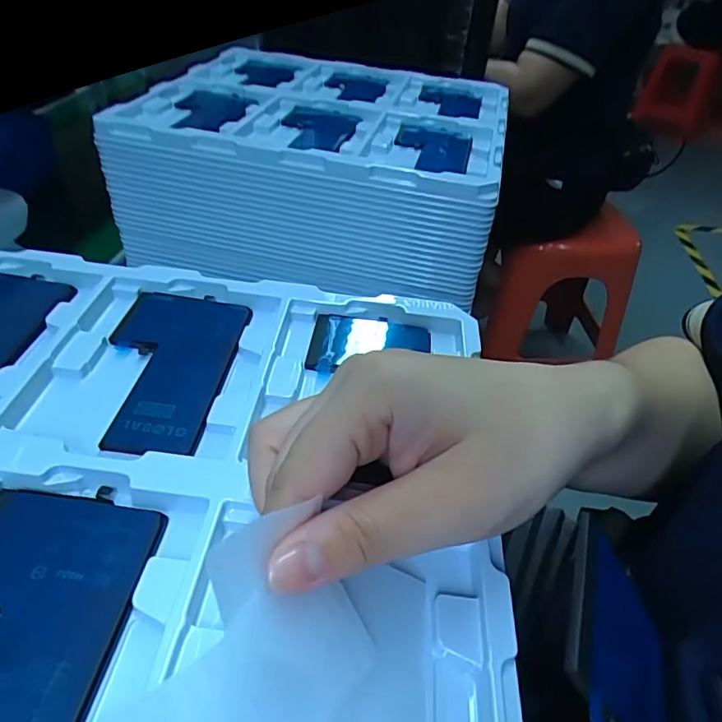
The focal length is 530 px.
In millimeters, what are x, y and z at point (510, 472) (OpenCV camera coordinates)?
(44, 33, 157)

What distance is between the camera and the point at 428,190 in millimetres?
386

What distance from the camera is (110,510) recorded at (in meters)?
0.20

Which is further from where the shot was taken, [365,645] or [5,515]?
[5,515]

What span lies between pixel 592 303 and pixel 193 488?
141.5 centimetres

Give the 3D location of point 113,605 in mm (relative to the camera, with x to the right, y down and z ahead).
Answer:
(-83, 82, 178)

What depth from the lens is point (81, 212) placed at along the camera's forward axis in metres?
0.69

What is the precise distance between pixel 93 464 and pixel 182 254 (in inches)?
12.05

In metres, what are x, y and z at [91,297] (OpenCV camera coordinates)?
(-0.152, -0.036, 0.300)

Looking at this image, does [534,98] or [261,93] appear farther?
[534,98]

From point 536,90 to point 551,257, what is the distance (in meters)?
0.33

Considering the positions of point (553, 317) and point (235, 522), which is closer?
point (235, 522)

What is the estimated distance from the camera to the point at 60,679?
16.1 centimetres

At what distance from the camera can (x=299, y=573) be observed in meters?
0.15

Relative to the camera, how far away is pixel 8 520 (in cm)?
19.8

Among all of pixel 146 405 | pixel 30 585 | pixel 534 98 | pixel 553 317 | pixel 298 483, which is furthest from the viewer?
pixel 553 317

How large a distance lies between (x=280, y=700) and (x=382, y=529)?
5.3cm

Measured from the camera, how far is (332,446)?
0.15 m

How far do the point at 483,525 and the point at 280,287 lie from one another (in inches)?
7.71

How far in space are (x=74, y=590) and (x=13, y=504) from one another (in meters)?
0.05

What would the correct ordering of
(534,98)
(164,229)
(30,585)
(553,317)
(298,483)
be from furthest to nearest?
(553,317)
(534,98)
(164,229)
(30,585)
(298,483)

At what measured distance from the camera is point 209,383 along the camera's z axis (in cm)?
25.7

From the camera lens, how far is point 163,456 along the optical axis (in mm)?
216
